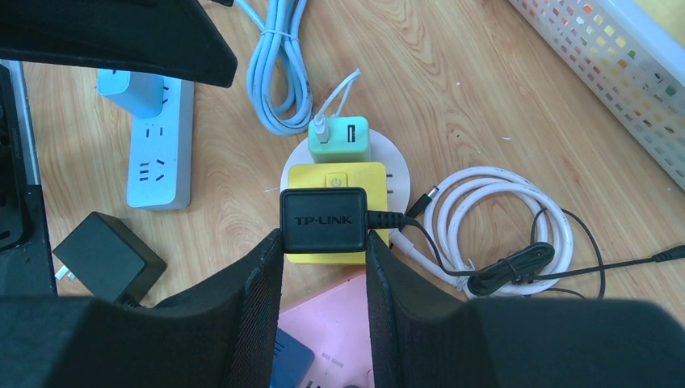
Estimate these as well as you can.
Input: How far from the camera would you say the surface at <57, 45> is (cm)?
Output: I'd estimate 10.4 cm.
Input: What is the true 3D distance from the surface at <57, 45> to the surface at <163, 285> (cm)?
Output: Looks like 23.4 cm.
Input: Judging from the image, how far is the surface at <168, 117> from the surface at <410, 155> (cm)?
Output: Straight line: 21.2 cm.
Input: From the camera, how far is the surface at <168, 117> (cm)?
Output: It's about 30.0 cm away.
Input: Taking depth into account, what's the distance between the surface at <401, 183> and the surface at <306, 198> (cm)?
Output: Around 13.9 cm.
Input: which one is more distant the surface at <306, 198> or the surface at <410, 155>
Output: It's the surface at <410, 155>.
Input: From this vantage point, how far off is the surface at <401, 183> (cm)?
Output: Its depth is about 26.3 cm.
